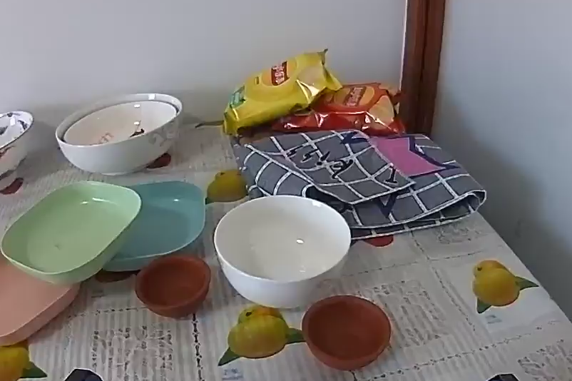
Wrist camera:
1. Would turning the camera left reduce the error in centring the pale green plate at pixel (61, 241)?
yes
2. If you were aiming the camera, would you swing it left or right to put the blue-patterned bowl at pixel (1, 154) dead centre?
left
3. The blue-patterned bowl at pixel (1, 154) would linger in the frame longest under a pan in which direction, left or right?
left
